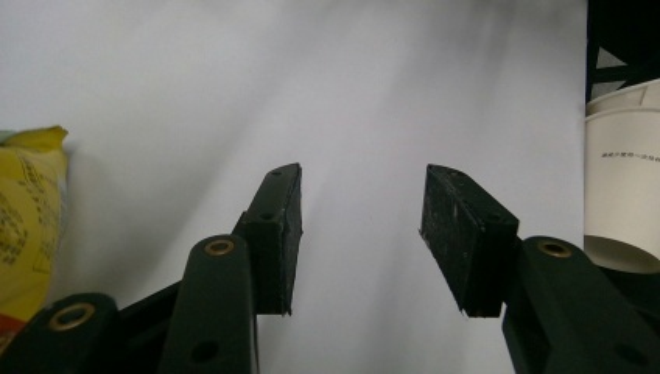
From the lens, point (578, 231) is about 21.2 centimetres away.
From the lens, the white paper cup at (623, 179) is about 21.5 centimetres away.
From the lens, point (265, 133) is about 17.5 centimetres away.
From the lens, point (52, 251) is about 10.4 centimetres away.
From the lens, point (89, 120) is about 15.2 centimetres away.
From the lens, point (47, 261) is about 10.0 centimetres away.
